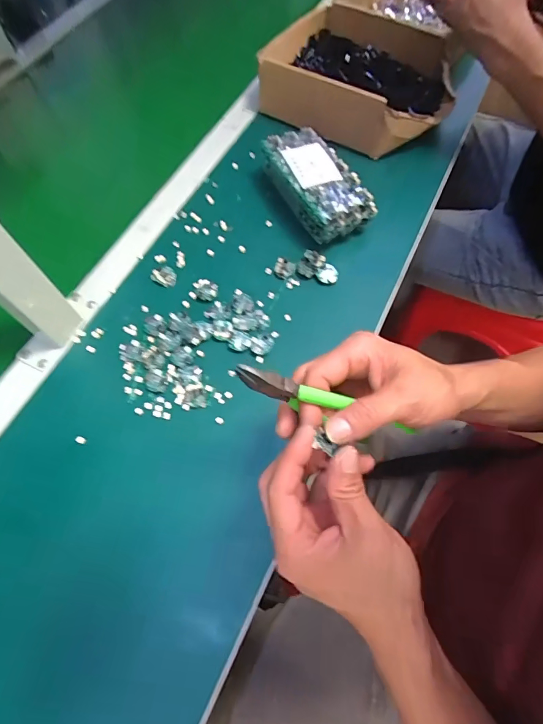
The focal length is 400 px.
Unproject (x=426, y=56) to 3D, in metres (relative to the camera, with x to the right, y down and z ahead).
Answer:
(0.235, -0.463, 0.604)

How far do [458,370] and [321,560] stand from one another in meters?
0.169

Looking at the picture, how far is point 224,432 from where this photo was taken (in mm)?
392

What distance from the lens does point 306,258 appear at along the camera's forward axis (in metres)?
0.468

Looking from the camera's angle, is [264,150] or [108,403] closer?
[108,403]

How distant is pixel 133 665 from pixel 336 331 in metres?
0.366

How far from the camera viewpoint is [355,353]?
28.6cm

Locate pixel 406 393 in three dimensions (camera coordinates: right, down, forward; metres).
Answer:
(0.090, 0.021, 0.268)

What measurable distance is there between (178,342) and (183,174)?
0.263 metres

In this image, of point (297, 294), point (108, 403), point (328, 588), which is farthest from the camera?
point (297, 294)

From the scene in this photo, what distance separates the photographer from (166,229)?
506mm

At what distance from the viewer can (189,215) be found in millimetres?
516

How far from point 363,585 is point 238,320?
11.24 inches

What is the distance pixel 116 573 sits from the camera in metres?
0.360

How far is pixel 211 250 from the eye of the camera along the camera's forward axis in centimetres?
48.9

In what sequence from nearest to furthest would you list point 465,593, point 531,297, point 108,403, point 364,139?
point 465,593, point 108,403, point 364,139, point 531,297

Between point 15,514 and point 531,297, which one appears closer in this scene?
point 15,514

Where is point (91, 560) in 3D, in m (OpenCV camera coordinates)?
(-0.164, 0.180, 0.363)

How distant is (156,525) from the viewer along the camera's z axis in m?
0.369

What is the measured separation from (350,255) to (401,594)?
0.362 metres

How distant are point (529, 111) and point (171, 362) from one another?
514 millimetres

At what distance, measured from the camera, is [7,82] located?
68.9cm

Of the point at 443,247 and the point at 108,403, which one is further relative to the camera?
the point at 443,247
